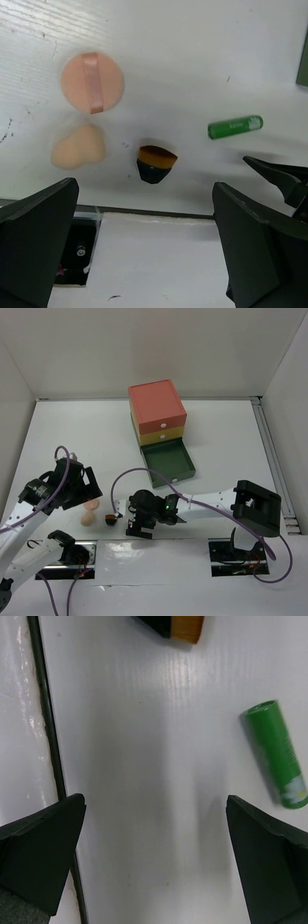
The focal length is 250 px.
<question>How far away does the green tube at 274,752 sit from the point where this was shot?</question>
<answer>144 millimetres</answer>
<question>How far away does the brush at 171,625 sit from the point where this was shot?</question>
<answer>123 millimetres</answer>
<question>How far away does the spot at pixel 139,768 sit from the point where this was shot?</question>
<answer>159 millimetres</answer>
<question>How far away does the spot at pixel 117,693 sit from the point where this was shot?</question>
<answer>148 millimetres</answer>
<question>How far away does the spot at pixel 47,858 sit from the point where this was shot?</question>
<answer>105 millimetres</answer>
